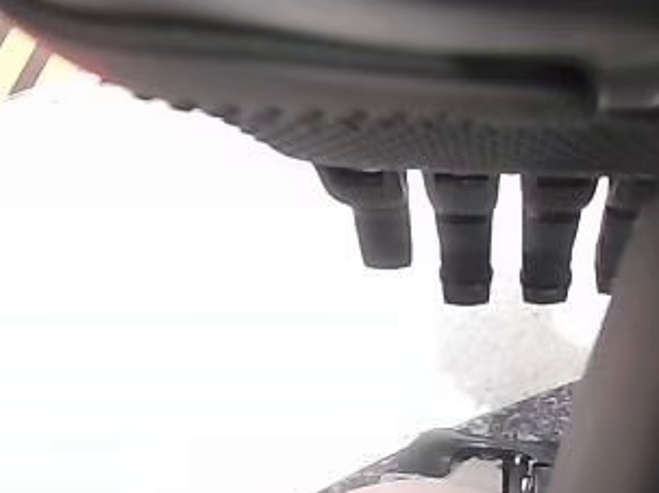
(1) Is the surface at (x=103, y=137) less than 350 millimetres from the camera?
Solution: Nope
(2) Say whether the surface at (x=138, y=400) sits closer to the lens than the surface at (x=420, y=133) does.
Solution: Nope
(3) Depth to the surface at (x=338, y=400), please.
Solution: 546 millimetres
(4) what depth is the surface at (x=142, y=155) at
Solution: 657 millimetres
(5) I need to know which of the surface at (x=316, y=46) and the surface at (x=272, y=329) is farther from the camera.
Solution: The surface at (x=272, y=329)
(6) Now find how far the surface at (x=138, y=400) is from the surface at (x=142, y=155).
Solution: 217 millimetres
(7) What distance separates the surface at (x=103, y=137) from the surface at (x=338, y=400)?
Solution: 319 millimetres
